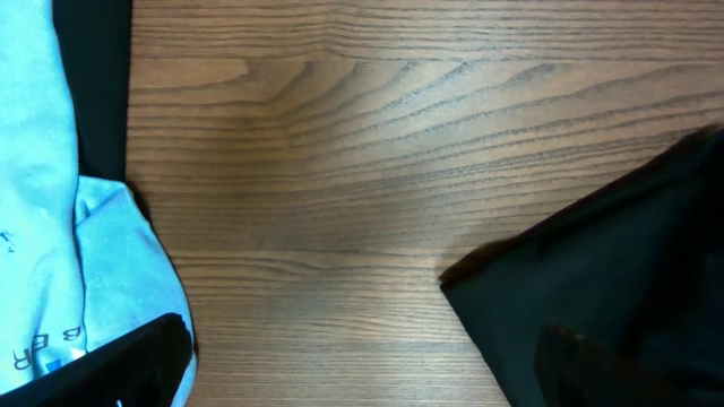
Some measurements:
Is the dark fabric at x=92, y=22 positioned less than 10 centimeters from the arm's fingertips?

No.

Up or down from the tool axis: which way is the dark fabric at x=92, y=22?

Up.

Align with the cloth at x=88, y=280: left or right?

Left.

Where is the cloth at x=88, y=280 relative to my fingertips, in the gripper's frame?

Left by 17.5 centimeters, down by 7.4 centimeters, forward by 11.6 centimeters.

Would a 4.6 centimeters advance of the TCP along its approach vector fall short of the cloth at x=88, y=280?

Yes.

